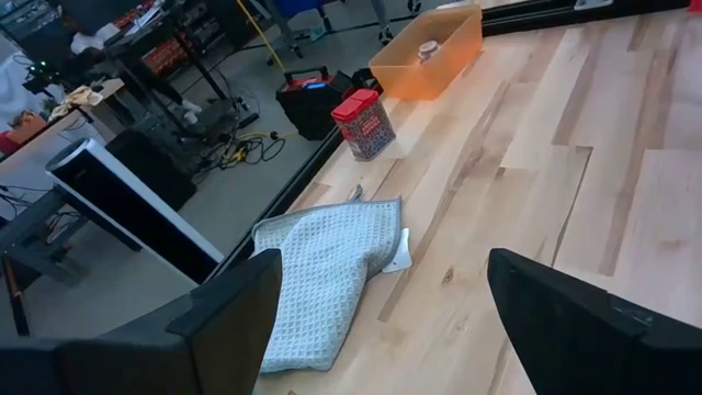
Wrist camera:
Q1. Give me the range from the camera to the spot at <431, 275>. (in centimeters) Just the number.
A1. 36

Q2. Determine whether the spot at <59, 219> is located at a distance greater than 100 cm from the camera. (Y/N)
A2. Y

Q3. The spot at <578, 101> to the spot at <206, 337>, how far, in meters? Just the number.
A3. 0.51

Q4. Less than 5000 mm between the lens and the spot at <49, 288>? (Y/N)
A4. Y

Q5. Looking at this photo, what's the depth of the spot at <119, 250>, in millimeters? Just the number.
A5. 2617

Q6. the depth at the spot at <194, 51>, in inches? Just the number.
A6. 132

